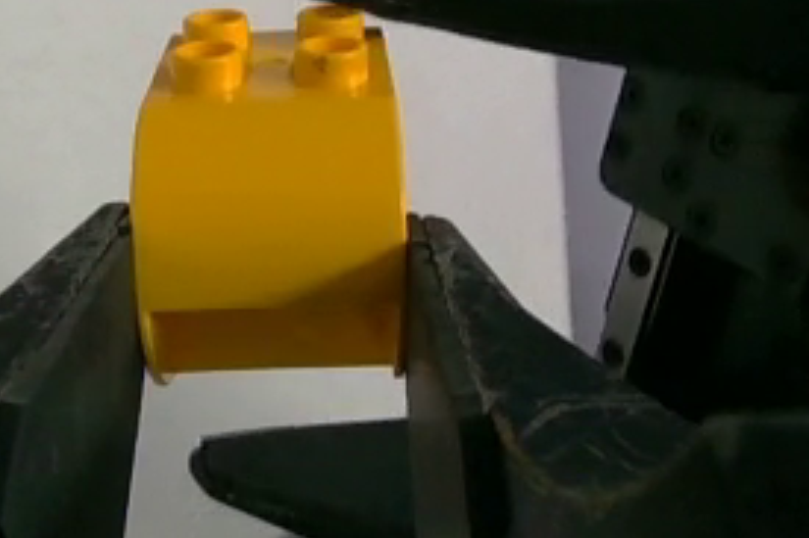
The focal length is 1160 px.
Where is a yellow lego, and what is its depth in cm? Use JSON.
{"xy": [266, 157], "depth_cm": 13.5}
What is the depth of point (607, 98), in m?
0.86
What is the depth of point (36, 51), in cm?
43.0
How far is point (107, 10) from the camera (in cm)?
46.3
